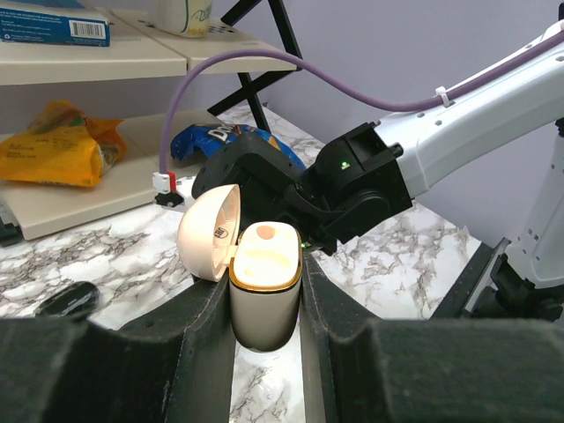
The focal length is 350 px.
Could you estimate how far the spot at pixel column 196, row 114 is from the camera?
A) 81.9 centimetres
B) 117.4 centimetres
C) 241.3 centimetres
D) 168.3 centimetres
A
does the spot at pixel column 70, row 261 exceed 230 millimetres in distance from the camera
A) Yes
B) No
A
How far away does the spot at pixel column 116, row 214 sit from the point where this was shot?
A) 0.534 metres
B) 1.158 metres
A
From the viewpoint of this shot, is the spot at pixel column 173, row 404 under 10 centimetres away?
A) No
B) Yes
B
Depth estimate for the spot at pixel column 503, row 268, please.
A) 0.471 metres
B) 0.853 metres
A
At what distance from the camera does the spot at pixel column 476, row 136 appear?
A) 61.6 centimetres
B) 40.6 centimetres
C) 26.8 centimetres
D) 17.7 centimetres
C
